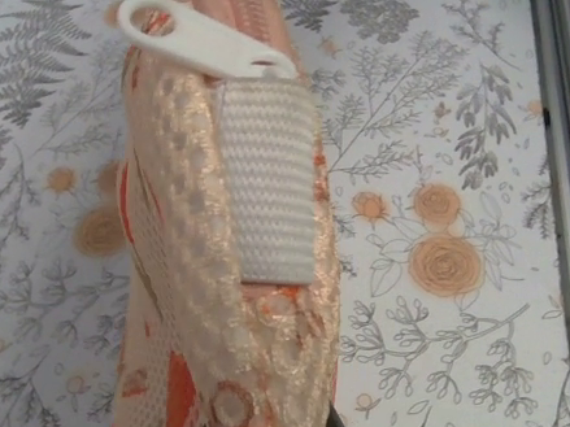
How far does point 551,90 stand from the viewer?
14.94 inches

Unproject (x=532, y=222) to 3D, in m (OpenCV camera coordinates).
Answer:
(0.141, 0.005, 0.325)

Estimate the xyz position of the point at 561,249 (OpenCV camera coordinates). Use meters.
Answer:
(0.153, 0.020, 0.316)

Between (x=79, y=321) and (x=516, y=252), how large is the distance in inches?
9.71

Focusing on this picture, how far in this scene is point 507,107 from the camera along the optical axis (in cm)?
37.3

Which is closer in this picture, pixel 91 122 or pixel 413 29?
pixel 91 122

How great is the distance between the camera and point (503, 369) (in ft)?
0.923

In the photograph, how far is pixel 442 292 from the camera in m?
0.306

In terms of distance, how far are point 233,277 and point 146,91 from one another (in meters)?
0.025

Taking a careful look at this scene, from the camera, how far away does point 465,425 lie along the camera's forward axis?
268mm

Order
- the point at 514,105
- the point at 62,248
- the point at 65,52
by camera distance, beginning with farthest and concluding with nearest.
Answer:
the point at 65,52
the point at 514,105
the point at 62,248

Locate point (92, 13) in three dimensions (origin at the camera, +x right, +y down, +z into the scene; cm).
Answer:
(-16.2, -16.8, 46.5)

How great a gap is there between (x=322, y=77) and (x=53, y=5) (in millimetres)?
254

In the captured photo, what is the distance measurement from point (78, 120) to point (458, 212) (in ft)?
0.877

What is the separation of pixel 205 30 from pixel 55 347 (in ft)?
0.922

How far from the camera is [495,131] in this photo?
0.363 metres

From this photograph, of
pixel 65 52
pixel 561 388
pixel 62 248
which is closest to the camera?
pixel 561 388

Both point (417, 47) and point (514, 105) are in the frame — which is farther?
point (417, 47)

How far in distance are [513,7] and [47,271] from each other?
1.244 feet

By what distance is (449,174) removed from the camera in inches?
13.68

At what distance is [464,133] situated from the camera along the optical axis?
36.5 centimetres

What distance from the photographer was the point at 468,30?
1.368 ft

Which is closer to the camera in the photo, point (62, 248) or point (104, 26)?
point (62, 248)
